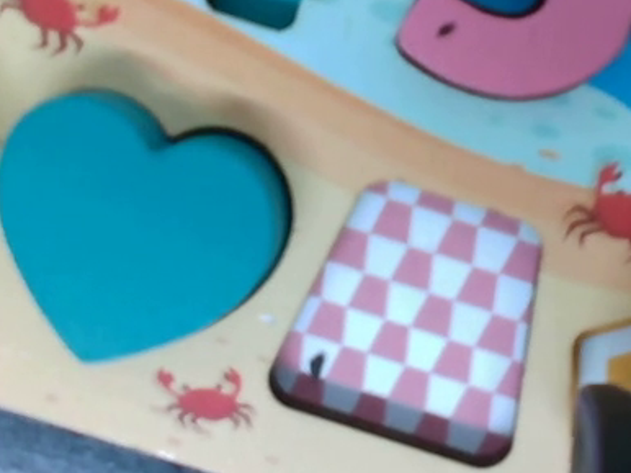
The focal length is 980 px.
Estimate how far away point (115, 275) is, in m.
0.12
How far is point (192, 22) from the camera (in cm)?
12.3
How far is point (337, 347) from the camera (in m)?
0.13
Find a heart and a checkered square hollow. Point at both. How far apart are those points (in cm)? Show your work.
Heart: at (143, 233), depth ≈ 12.3 cm
Checkered square hollow: at (404, 346), depth ≈ 13.0 cm
Gap across the image ≈ 3.6 cm
Depth gap = 13.0 - 12.3 = 0.7 cm
Straight-line distance = √(gap across the image² + depth gap²) = √(3.6² + 0.7²) = 3.7 cm
